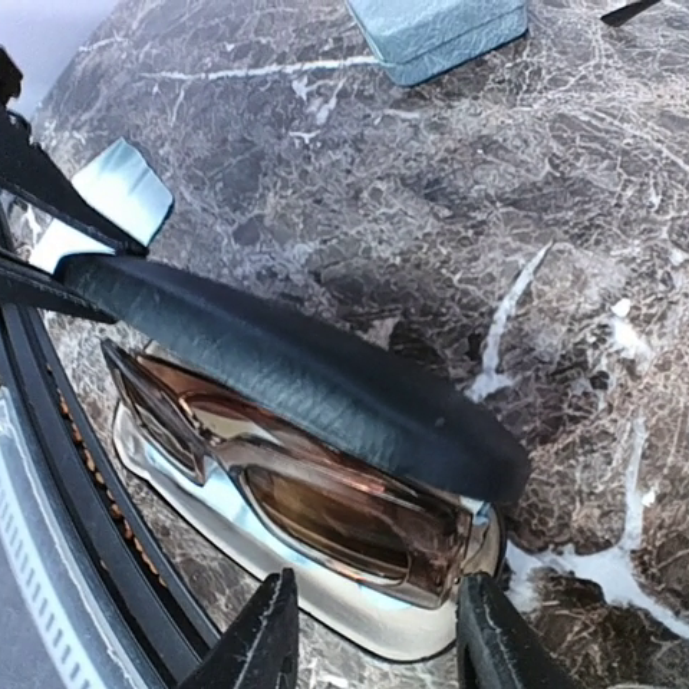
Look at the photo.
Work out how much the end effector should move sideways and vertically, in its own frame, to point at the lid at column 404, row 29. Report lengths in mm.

Move the gripper 10 mm to the right and 126 mm up.

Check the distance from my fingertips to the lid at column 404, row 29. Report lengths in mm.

About 183 mm from the lid at column 404, row 29.

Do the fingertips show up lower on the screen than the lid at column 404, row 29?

Yes.

